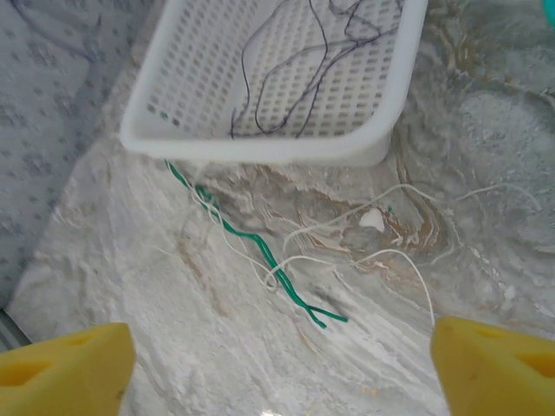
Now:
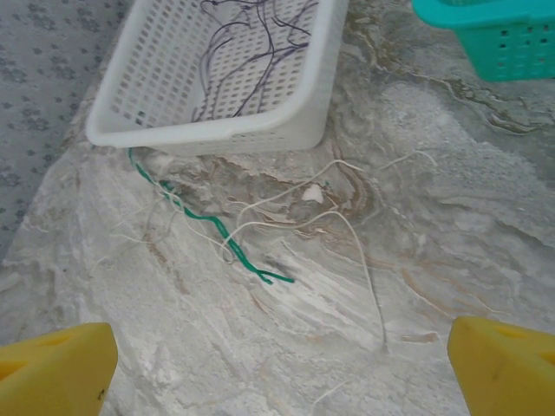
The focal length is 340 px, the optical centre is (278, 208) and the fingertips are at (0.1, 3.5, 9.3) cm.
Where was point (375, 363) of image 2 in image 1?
out of view
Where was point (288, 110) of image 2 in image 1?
[359, 142]
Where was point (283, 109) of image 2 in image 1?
[352, 139]
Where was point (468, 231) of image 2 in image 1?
out of view
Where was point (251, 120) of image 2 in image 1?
[314, 146]
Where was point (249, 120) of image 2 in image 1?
[310, 145]
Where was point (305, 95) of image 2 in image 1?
[382, 130]
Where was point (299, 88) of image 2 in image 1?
[374, 117]
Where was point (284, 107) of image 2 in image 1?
[353, 135]
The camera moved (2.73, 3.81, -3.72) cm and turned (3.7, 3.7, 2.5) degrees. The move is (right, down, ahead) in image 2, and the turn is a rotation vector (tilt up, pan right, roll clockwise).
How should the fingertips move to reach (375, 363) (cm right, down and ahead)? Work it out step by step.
Same point in image 1: out of view, so can't triangulate
Depth ≈ 24.3 cm
Right of the camera = (x - centre x) × depth / focal length = (375 - 278) × 24.3 / 340 = 6.9 cm
Down from the camera = (y - centre y) × depth / focal length = (363 - 208) × 24.3 / 340 = 11.1 cm
From the fingertips = (right, down, depth) - fingertips = (6.9, 11.1, 24.3) - (0.1, 3.5, 9.3) = (6.8, 7.6, 15.0) cm
Between the fingers? no
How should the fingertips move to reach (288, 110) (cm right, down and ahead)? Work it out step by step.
Same point in image 1: (359, 142)
Lens distortion: small
Corrected for the turn = (359, 142) rotated by (-3.7, -3.7, -2.5) degrees = (333, 162)
Disparity in y = 162 - 110 = 52 px
Pixels from centre = 162 - 208 = -46 px
Depth = (focal length × move down - pixels from centre × move ahead) / disparity = (340 × 3.81 - (-46) × (-3.72)) / 52 = (1295.4 - 171.12) / 52 = 1124.28 / 52 = 21.6 cm
Right of the camera = (x - centre x) × depth / focal length = (288 - 278) × 21.6 / 340 = 0.6 cm
Down from the camera = (y - centre y) × depth / focal length = (110 - 208) × 21.6 / 340 = -6.2 cm
From the fingertips = (right, down, depth) - fingertips = (0.6, -6.2, 21.6) - (0.1, 3.5, 9.3) = (0.5, -9.7, 12.3) cm
Between the fingers? no
